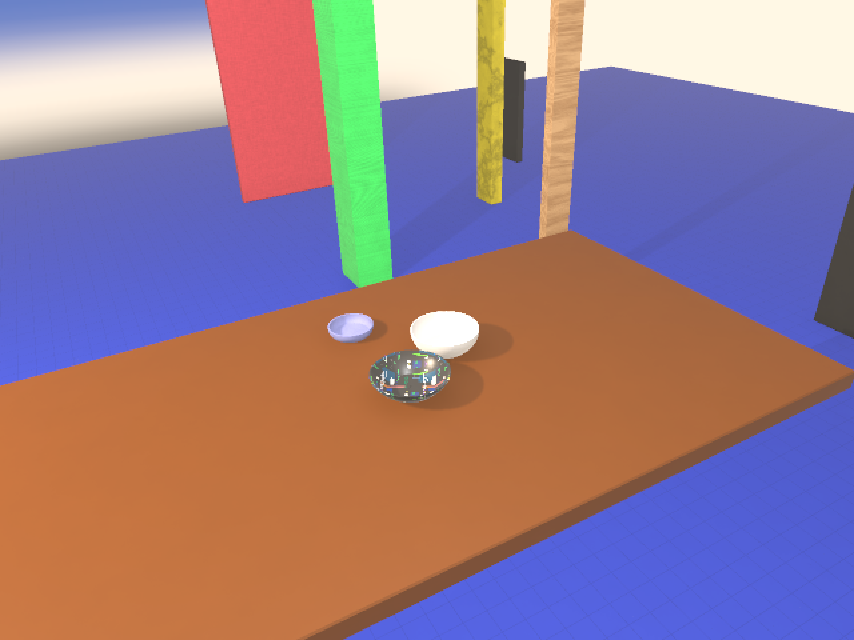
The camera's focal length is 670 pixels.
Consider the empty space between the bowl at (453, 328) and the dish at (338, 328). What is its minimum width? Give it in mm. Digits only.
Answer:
70
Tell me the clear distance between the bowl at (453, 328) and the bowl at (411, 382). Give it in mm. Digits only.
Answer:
10
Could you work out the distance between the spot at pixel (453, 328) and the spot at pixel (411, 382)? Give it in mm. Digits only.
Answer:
142
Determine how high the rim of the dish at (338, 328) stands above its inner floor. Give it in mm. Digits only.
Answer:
14
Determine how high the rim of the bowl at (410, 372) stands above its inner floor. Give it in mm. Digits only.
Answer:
25
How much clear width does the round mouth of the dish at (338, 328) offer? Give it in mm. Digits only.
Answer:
66
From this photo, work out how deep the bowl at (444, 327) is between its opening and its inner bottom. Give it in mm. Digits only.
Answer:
31
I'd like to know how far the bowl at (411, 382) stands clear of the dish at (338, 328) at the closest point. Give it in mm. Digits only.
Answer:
94
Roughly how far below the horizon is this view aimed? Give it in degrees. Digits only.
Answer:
30
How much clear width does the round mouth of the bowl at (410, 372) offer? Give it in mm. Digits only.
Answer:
107
